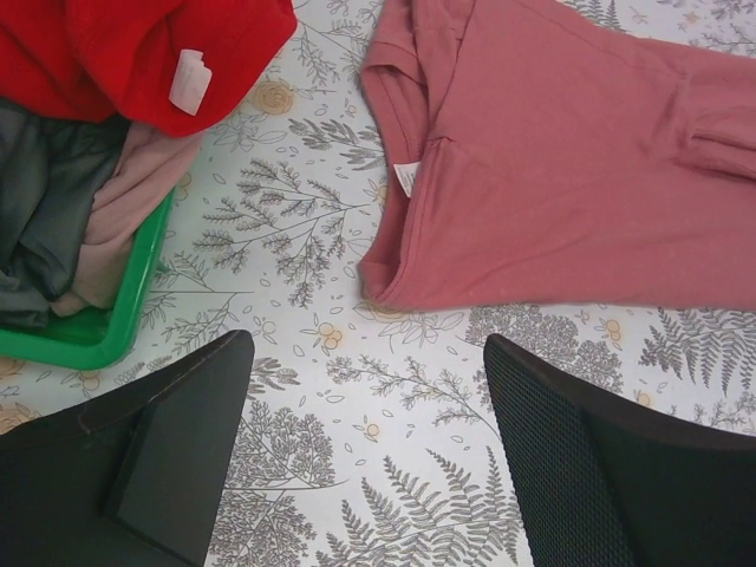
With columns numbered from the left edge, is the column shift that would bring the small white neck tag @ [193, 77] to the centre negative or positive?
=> positive
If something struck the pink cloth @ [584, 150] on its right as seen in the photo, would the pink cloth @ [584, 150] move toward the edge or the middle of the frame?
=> the middle
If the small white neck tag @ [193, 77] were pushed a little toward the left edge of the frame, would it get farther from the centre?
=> yes
